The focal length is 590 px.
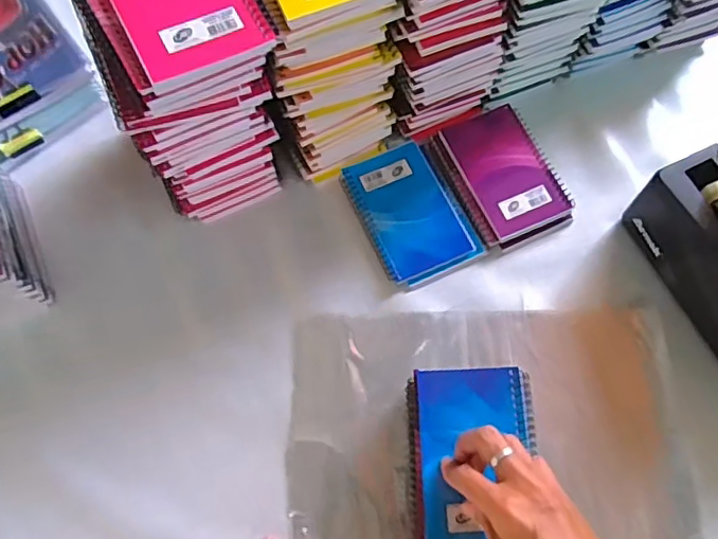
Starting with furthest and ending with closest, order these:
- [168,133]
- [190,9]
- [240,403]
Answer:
[240,403] → [168,133] → [190,9]

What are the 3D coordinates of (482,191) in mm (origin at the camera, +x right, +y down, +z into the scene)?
(122, -77, 568)

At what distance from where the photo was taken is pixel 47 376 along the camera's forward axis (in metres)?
0.543

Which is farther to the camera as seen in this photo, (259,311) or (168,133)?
(259,311)

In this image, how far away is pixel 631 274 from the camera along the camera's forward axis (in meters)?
0.533

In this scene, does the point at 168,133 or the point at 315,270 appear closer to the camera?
the point at 168,133

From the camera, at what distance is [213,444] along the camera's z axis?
523mm

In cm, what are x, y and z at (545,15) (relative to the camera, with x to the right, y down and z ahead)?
(16.4, -22.2, 49.9)

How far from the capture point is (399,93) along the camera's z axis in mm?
560

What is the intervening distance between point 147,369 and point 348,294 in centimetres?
19.1

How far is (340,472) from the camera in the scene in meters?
0.484

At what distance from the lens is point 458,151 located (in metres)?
0.586

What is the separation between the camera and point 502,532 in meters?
0.356

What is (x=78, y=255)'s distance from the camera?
58.1 centimetres

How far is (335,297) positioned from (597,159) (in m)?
0.307

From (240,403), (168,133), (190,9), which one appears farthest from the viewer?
(240,403)

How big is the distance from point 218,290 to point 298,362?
0.357 ft

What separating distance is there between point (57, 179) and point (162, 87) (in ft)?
0.956

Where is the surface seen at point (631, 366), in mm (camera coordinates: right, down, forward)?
(240, 85, 499)

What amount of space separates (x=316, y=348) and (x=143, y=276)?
18.2cm

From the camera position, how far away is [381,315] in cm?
53.4

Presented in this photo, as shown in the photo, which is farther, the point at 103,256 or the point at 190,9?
the point at 103,256

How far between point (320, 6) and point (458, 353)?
30.3 cm
